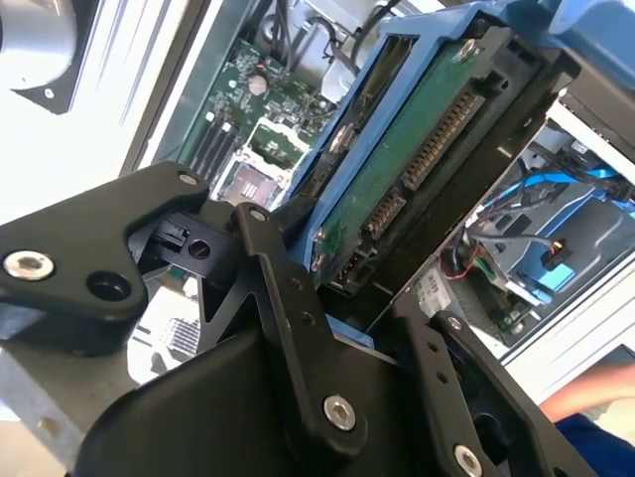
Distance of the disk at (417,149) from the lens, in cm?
10.2cm
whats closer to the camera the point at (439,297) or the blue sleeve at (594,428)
The point at (439,297)
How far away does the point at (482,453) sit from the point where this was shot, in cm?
7.3cm
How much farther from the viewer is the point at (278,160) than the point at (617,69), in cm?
39.5cm
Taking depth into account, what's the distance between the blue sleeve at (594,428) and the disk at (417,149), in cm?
119.3cm
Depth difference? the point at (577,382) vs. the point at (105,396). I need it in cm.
81.6cm
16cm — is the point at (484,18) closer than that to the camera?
Yes
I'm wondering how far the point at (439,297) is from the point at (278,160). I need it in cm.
24.6cm
